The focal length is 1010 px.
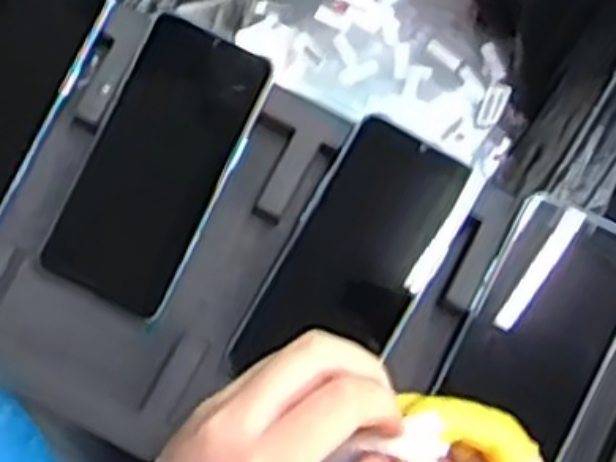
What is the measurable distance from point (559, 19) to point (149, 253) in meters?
0.39

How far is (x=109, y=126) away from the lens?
22.44 inches

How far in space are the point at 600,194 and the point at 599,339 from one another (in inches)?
5.16

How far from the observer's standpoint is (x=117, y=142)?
570mm

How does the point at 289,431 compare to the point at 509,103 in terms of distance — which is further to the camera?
the point at 509,103

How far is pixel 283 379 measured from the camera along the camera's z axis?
36.4 cm

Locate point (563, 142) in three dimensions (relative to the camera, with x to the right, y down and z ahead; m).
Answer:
(0.166, -0.058, 0.668)

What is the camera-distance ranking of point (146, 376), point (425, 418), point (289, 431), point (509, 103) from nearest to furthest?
point (289, 431), point (425, 418), point (146, 376), point (509, 103)

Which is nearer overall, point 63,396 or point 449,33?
point 63,396

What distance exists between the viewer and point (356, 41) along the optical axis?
850mm

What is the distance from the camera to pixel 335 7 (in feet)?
2.81

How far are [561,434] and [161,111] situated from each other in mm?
282

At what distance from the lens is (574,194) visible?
649 millimetres

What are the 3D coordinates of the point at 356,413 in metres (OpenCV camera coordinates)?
(0.017, 0.064, 0.353)

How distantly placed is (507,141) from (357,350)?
19.33 inches

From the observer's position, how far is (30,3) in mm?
570

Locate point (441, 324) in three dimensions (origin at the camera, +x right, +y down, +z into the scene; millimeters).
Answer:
(75, 53, 576)

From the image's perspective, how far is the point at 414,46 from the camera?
33.24 inches

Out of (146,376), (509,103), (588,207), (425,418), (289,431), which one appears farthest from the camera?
(509,103)

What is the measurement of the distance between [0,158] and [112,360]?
130 mm

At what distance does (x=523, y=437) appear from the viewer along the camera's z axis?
40.8 centimetres

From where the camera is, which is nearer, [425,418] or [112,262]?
[425,418]

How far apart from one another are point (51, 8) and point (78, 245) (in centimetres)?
13.6
